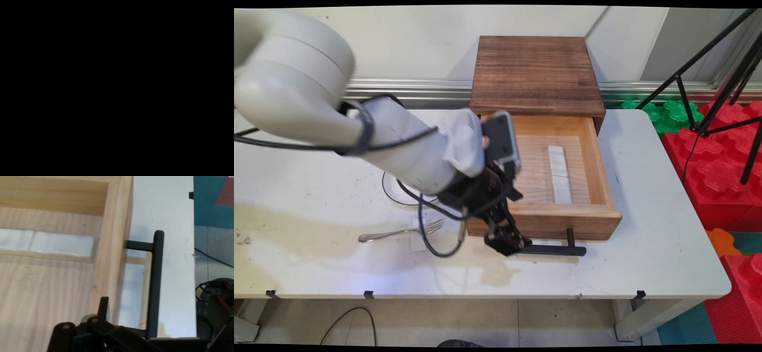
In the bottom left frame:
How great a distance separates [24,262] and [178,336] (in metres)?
0.28

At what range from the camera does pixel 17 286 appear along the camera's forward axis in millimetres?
369

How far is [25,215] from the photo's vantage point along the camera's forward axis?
0.41 meters

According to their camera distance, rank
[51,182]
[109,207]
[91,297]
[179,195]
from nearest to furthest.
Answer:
1. [91,297]
2. [109,207]
3. [51,182]
4. [179,195]

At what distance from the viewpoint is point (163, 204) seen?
432 millimetres

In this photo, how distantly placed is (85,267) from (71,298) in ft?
0.19

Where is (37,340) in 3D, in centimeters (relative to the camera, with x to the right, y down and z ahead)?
(-12.0, 11.7, 33.8)

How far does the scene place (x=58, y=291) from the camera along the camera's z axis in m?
0.36

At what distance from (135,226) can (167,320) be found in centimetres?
17.9

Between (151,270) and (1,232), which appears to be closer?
(151,270)

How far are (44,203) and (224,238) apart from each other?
2.433ft

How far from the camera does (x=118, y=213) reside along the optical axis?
29.6 cm

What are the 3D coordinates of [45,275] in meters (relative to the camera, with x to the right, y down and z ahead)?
(-0.120, 0.020, 0.372)

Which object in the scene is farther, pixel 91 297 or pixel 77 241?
pixel 77 241

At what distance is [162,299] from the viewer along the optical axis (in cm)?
36.8

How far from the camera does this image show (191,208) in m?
0.42

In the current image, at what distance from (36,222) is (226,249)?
2.412ft

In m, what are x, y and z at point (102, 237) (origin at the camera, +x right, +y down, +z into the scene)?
(-0.019, -0.034, 0.287)

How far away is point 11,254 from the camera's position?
1.265 feet

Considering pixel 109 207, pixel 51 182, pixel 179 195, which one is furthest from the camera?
pixel 179 195

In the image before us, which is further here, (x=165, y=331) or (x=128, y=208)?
(x=165, y=331)

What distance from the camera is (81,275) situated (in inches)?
14.47

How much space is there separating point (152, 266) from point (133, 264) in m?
0.08
